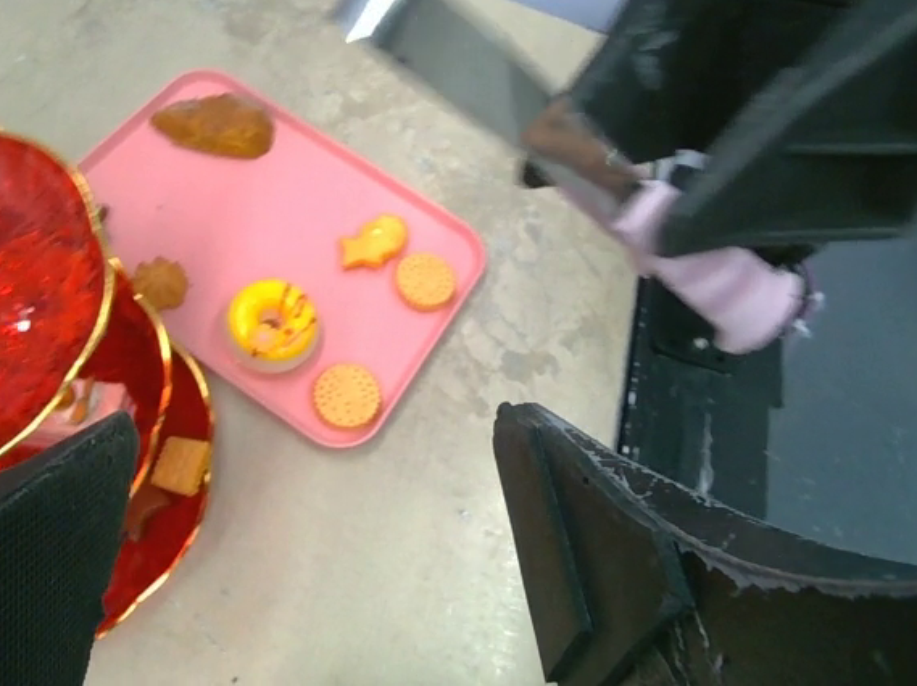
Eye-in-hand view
Which side of the doughnut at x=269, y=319 is its near side to the gripper, right or left, as the camera sees it?
(a) right (b) left
a
Suppose the left side of the image were blacked out. Would the doughnut be hidden?
(a) no (b) yes
b
In photo terms, if a rope tied to the tray at x=245, y=219 is pulled rightwards, does the tray at x=245, y=219 move away from the centre or toward the centre?
(a) away from the centre (b) toward the centre
b
